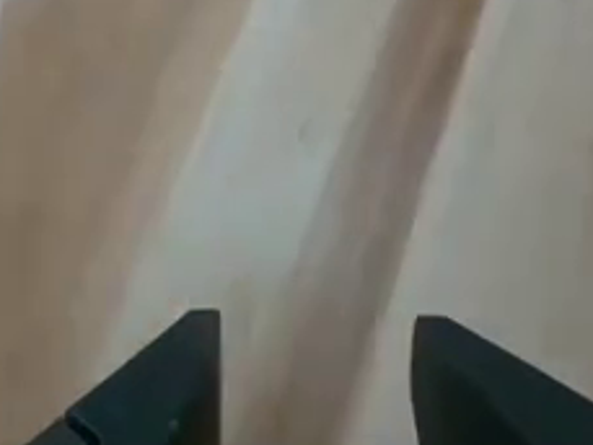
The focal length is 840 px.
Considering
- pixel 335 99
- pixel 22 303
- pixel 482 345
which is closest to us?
pixel 482 345

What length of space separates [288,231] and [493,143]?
0.146ft

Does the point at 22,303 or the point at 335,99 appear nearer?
the point at 22,303

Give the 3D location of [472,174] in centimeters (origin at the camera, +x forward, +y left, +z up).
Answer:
(16.2, -3.3, 0.9)

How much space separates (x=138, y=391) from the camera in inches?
3.12

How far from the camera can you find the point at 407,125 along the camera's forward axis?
0.164 metres

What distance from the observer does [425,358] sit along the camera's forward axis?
0.334ft

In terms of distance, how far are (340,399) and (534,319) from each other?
0.039m

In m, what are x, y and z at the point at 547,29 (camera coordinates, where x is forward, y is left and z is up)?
(0.175, -0.052, 0.040)

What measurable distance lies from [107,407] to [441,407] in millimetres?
39

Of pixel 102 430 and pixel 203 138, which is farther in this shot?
pixel 203 138

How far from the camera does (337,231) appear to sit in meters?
0.155

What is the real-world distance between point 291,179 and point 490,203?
0.125ft

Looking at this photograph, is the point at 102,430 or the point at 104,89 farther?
the point at 104,89

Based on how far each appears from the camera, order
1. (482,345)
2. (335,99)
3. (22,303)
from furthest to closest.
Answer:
(335,99) → (22,303) → (482,345)

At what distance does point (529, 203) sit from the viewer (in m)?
0.162

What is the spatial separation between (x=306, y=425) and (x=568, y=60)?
0.091 m

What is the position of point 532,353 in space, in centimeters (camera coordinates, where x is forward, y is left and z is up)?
(15.4, -4.2, -2.4)

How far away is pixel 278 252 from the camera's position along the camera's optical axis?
152mm

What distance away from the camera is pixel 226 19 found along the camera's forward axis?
0.541 ft

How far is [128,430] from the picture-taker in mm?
71

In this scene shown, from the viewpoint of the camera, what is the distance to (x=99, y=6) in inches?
6.36

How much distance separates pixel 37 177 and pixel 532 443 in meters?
0.105
